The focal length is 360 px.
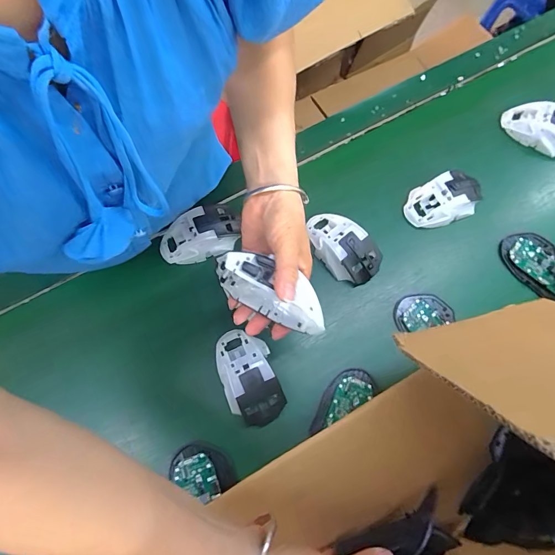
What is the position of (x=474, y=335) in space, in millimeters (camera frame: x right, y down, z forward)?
(220, 65, 403)

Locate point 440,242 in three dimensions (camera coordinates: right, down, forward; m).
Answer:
(0.268, -0.057, 0.592)

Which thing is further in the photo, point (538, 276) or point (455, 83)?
point (455, 83)

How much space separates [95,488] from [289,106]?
35.4 cm

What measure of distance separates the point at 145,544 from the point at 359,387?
0.938 ft

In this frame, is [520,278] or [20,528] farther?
[520,278]

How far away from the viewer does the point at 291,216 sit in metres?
0.324

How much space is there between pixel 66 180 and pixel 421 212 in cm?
44.6

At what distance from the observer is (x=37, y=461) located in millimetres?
220

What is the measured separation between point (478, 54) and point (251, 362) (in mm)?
641

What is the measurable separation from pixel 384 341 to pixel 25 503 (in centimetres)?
38.7

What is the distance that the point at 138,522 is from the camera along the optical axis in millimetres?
230

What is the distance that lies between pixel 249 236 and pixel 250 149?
8.4 centimetres

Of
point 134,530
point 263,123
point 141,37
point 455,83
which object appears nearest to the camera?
point 141,37

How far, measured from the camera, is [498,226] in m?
0.526

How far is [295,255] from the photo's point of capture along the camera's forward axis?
1.025 feet

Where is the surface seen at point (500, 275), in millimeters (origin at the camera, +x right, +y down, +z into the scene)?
(323, -4, 522)

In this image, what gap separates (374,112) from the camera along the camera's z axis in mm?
580

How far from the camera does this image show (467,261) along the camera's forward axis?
562 millimetres

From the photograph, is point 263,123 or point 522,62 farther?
point 522,62

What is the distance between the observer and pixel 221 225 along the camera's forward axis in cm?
48.8

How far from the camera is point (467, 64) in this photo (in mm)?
617

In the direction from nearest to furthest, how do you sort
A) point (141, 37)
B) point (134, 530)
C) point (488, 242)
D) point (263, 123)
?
point (141, 37) < point (134, 530) < point (263, 123) < point (488, 242)
